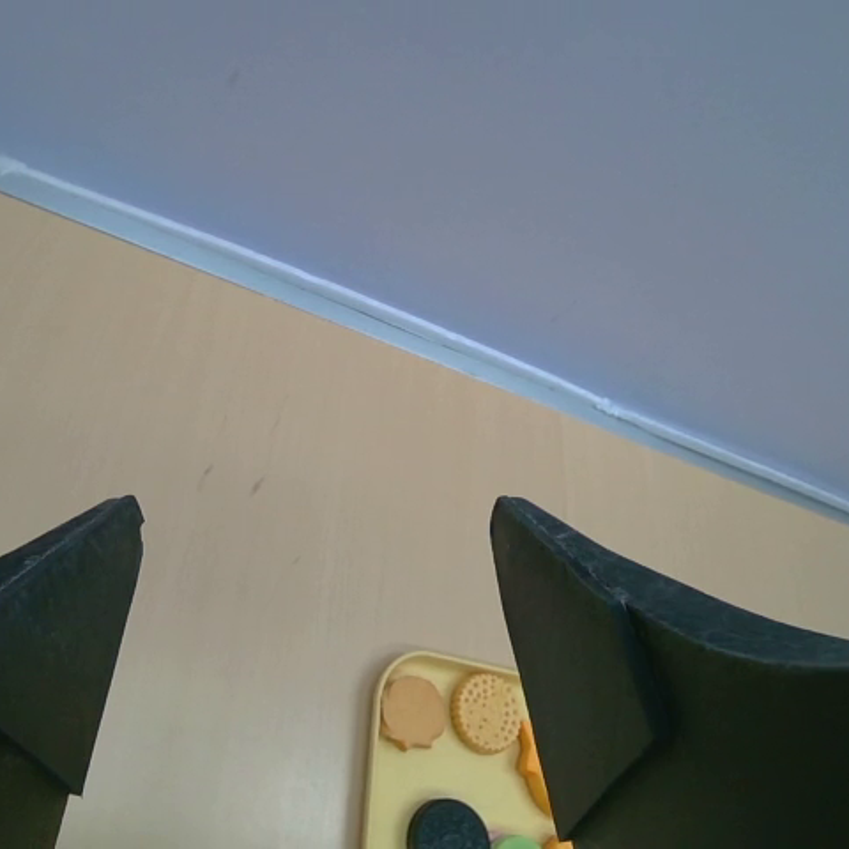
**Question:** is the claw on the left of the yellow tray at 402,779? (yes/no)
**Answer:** Yes.

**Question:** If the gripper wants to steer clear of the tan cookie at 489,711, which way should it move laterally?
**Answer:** Left.

